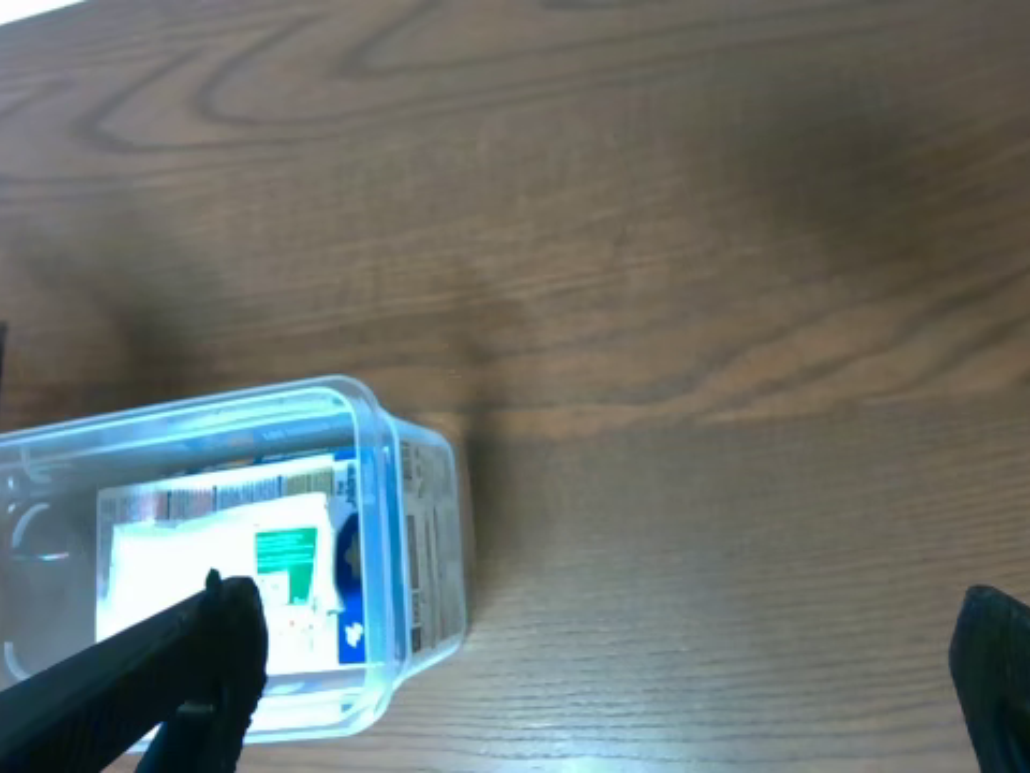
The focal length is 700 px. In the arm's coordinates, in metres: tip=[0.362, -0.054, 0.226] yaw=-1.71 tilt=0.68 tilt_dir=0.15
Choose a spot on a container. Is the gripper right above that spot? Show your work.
Container: pixel (71, 486)
Spot straight below the gripper: (726, 568)
Offset right in the image ≈ -0.328 m
Offset up in the image ≈ 0.036 m
Image right, in the arm's axes = (cos(yaw), sin(yaw)) = (cos(-1.71), sin(-1.71)) = (-0.139, -0.990)
Image up, in the arm's axes = (-sin(yaw), cos(yaw)) = (0.990, -0.139)
Move = offset right × image right + offset up × image up = -0.328 × (-0.139, -0.990) + 0.036 × (0.990, -0.139) = (0.081, 0.320) m
Target = tip + move = (0.362, -0.054) + (0.081, 0.320) = (0.443, 0.266) m
Distance to move = √(0.081² + 0.320²) = 0.330 m
Lined up (within 0.02 m)? 0.330 ≥ 0.02, so no
